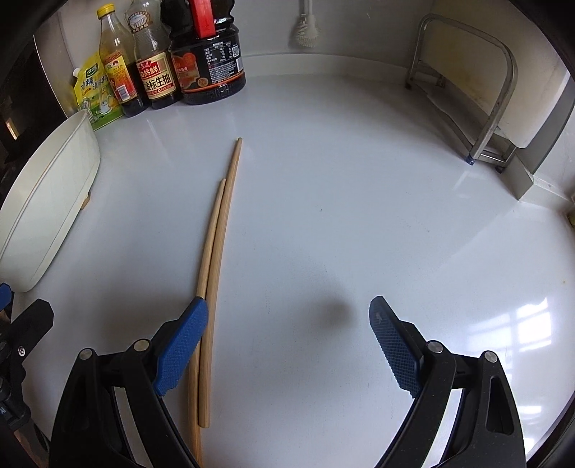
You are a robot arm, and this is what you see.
pixel (358, 415) depth (from camera) - 3.8 inches.
pixel (403, 100) z-depth - 10.1 inches.
pixel (153, 290) vs pixel (412, 219) nearer - Pixel (153, 290).
depth reading for pixel (231, 119) - 8.8 inches.
